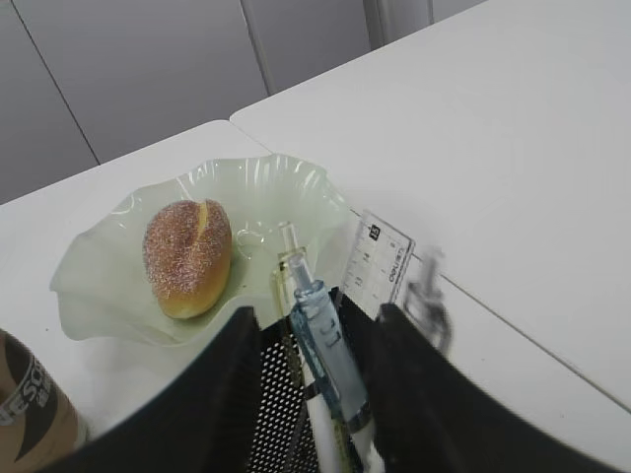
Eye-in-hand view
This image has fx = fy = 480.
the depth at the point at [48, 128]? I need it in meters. Maybe 1.003 meters.
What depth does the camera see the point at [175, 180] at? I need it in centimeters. Roughly 44.7 centimeters.
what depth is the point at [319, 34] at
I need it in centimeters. Roughly 118.5 centimeters from the viewpoint.
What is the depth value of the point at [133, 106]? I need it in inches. It's 41.5 inches away.
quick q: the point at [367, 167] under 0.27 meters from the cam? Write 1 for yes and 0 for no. 0
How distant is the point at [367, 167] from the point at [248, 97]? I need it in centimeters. 72.8 centimeters
